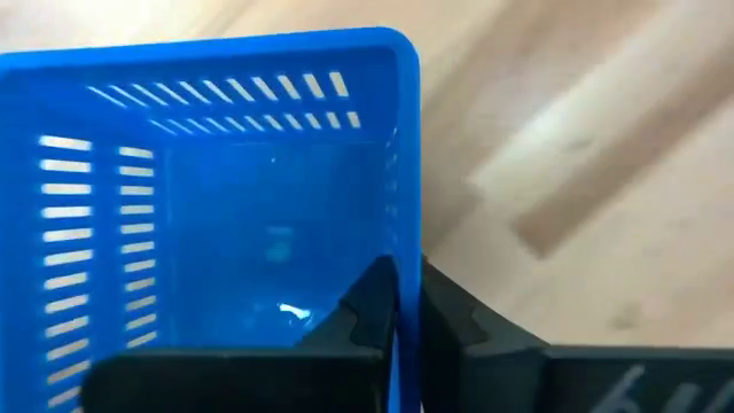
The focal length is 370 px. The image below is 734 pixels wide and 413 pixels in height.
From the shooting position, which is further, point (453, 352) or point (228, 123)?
point (228, 123)

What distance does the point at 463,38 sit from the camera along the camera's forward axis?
14.9 cm

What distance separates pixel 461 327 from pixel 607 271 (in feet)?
0.39

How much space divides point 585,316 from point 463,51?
0.12 meters

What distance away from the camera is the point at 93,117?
0.12m

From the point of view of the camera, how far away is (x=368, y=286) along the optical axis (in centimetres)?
8.2

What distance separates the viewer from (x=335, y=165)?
6.03 inches

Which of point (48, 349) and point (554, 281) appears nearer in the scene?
point (48, 349)

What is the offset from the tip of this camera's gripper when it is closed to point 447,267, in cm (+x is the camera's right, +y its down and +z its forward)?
(2.2, 0.5, 4.3)

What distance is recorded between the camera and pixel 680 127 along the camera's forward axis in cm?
14.6

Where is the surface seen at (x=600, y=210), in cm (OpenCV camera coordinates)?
(9.3, 0.0, 14.9)

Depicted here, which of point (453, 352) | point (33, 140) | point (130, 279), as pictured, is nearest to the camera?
point (453, 352)

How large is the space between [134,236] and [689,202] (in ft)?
0.73

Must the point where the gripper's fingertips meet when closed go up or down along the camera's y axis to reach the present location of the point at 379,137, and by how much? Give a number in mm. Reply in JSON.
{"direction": "up", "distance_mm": 47}

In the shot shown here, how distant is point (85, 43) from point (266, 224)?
0.11 m

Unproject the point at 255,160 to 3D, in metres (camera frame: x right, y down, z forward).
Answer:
(-0.048, -0.021, 0.155)

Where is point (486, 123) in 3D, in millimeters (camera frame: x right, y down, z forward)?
(47, -35, 150)

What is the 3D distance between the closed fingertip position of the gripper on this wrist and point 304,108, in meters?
0.06

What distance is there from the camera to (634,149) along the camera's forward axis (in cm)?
14.7

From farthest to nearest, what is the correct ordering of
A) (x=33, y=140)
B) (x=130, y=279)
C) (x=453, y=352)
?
(x=130, y=279), (x=33, y=140), (x=453, y=352)

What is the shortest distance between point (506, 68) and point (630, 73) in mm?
49

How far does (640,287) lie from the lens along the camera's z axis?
0.15 metres

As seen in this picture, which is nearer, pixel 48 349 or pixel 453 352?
pixel 453 352

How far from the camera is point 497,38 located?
149 millimetres

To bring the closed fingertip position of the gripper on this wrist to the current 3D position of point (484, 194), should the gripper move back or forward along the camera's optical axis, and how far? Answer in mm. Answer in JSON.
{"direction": "forward", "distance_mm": 41}

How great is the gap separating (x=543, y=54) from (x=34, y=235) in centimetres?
18.9

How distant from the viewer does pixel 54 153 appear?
0.12 m
